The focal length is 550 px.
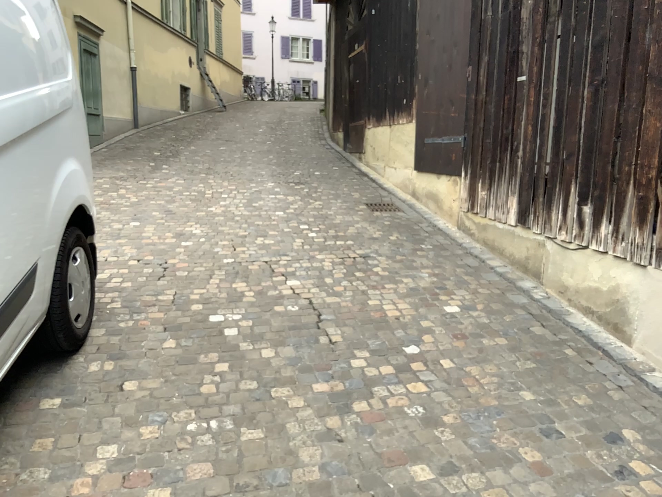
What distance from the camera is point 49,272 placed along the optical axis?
2.48m

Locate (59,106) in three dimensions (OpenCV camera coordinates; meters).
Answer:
(-1.27, -0.68, 2.65)

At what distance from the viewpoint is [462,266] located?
15.2ft

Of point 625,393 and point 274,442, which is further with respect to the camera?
point 625,393

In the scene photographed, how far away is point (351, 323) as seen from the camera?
351 cm

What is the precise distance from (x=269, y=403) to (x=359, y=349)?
0.74 metres

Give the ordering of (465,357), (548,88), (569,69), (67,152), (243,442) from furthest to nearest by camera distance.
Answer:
(548,88) → (569,69) → (465,357) → (67,152) → (243,442)

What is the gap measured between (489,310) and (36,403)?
2734 mm

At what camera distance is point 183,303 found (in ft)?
12.2

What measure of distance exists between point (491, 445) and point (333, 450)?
67 cm

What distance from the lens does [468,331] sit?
3.43 m

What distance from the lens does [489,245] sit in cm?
498

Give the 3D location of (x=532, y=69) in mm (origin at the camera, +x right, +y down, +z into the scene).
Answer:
(1563, -1348, 4176)

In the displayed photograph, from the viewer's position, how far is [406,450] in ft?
7.53

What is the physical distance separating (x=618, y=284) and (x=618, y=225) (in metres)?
0.35

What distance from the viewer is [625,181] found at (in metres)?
3.16

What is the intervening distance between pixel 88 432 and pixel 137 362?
61cm

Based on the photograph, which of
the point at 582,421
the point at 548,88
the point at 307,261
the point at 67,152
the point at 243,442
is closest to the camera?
the point at 243,442

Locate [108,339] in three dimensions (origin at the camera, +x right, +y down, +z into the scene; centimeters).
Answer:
(-124, 52, 317)

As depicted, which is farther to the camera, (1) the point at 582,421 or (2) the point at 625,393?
(2) the point at 625,393

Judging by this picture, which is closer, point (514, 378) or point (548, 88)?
point (514, 378)

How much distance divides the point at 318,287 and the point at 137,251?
5.50 ft

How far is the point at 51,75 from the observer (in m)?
2.70
